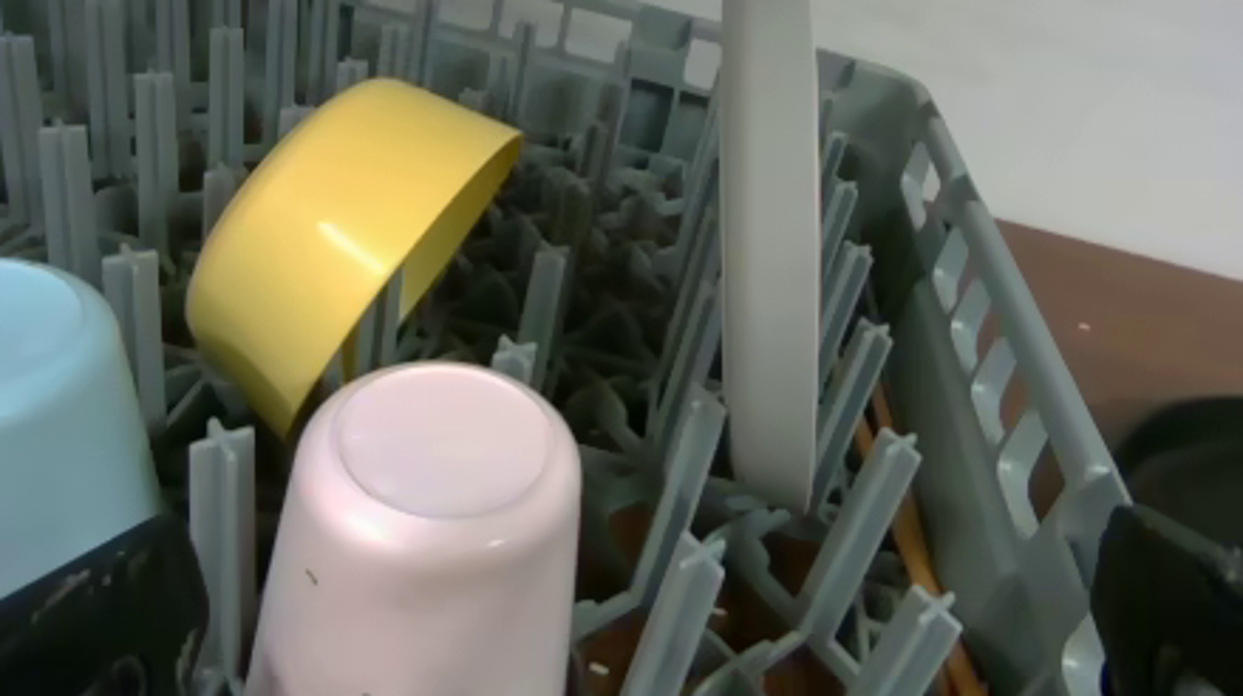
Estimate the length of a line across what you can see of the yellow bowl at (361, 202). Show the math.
Physical size ≈ 9.7 cm
Opposite edges: (212, 361), (460, 108)
Size in pixels = √((460 - 212)² + (361 - 108)²) = 354 px
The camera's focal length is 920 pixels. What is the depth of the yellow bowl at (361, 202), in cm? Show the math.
Distance from the camera = focal length · physical size / size in pixels = 920 · 9.7 / 354 = 25.2 cm
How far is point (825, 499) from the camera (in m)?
0.333
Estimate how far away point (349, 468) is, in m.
0.177
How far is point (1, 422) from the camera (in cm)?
16.7
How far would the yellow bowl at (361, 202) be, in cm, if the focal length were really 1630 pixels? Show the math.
Distance from the camera = focal length · physical size / size in pixels = 1630 · 9.7 / 354 = 44.7 cm
